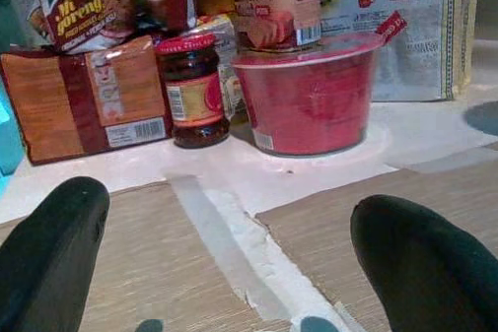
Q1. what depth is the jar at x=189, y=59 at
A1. 37.7 centimetres

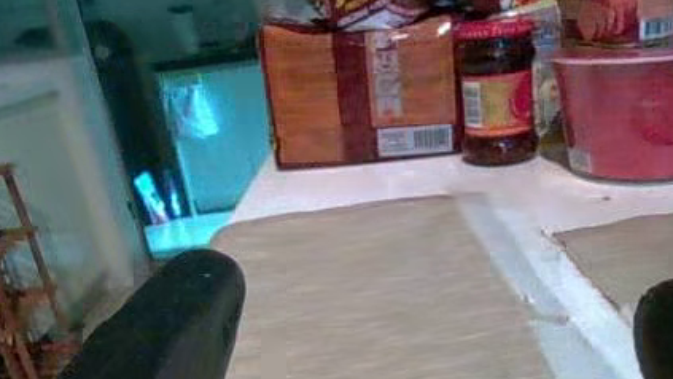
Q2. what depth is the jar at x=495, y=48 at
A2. 47.6 centimetres

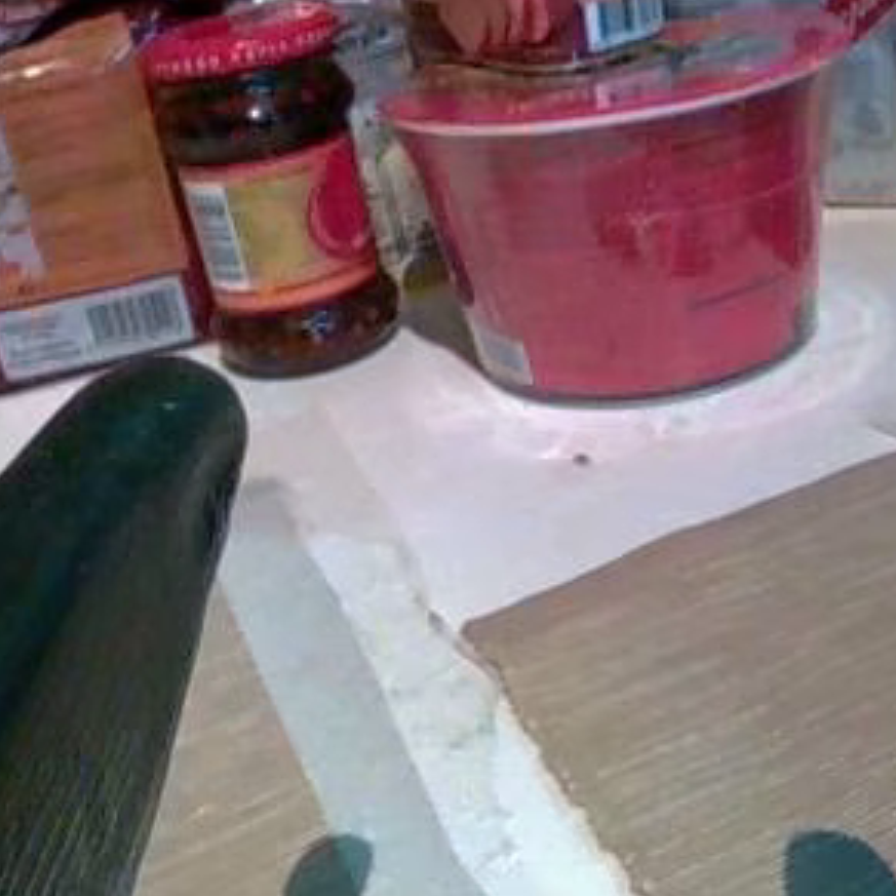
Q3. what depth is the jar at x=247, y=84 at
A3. 36.0 centimetres

